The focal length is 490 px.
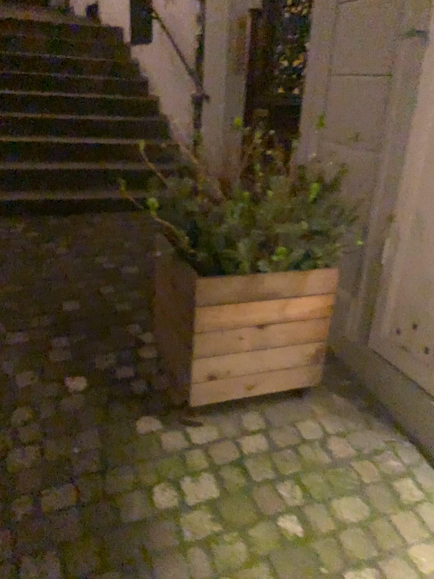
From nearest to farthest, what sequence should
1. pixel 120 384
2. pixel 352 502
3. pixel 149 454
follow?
pixel 352 502
pixel 149 454
pixel 120 384

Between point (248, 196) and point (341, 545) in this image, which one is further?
point (248, 196)

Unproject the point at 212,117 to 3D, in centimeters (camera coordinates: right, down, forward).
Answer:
(-2, -111, 326)

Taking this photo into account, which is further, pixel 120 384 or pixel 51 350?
pixel 51 350

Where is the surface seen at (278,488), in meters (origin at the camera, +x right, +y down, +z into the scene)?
(0.19, 0.63, 1.49)

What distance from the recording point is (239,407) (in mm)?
1797

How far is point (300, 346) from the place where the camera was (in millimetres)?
1738

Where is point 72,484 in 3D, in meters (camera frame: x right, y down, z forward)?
(-0.44, 0.61, 1.48)

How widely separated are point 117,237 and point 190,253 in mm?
1607

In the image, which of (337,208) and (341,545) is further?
(337,208)

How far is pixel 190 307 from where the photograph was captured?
1578 millimetres

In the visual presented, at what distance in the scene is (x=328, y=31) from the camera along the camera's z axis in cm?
204

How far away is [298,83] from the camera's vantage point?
103 inches

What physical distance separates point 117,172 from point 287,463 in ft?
9.99

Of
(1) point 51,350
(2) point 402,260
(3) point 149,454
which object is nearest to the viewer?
(3) point 149,454

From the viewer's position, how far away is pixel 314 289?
65.6 inches

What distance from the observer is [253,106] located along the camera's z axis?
9.96 feet

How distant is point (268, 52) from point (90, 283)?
1717mm

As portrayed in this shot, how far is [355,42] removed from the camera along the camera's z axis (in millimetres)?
1886

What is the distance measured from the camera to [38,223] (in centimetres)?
346

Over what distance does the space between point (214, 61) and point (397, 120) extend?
75.6 inches

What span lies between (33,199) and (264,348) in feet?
8.77

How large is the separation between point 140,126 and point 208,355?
3422 millimetres
